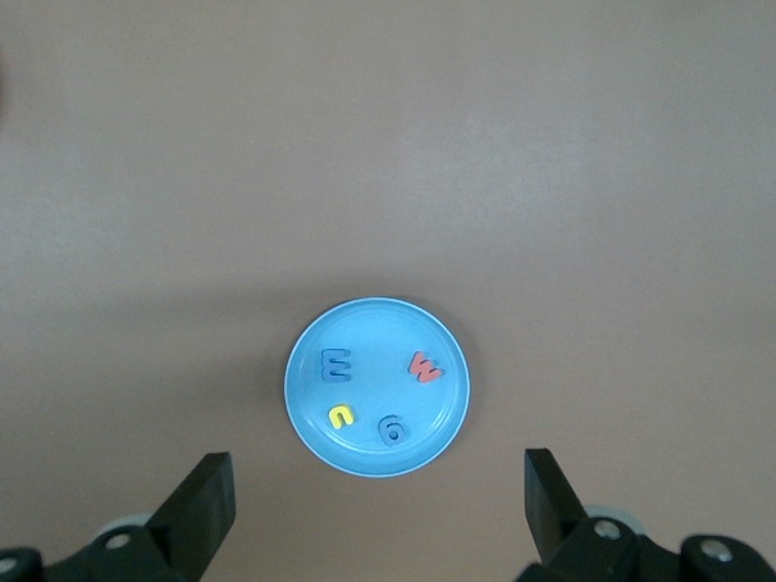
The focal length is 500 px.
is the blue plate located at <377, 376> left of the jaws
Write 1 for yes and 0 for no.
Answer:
1
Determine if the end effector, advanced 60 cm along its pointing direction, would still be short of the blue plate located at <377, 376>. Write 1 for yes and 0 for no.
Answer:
0
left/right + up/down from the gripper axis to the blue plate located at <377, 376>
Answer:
left by 2.5 cm, down by 9.4 cm
